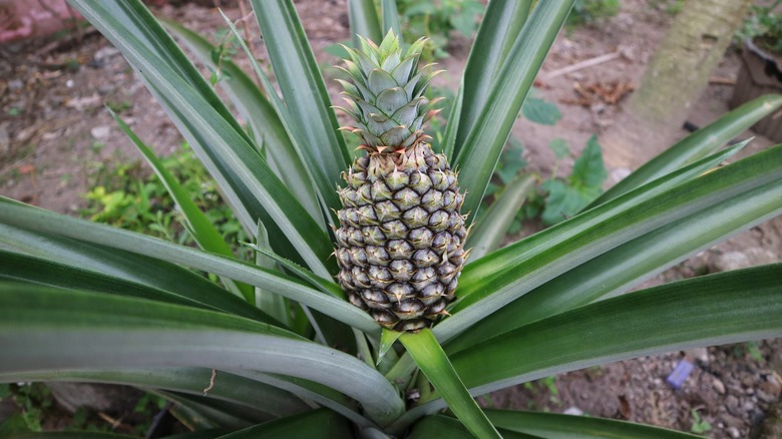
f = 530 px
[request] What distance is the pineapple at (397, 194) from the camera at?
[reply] 452 millimeters, roughly.
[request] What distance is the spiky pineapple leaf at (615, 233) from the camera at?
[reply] 374 millimeters, roughly.
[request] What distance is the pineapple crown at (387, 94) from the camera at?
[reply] 430 millimeters, roughly.
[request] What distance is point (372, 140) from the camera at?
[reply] 458 millimeters, roughly.
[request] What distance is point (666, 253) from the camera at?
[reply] 472 millimeters, roughly.
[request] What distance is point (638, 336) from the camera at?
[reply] 409 millimeters, roughly.
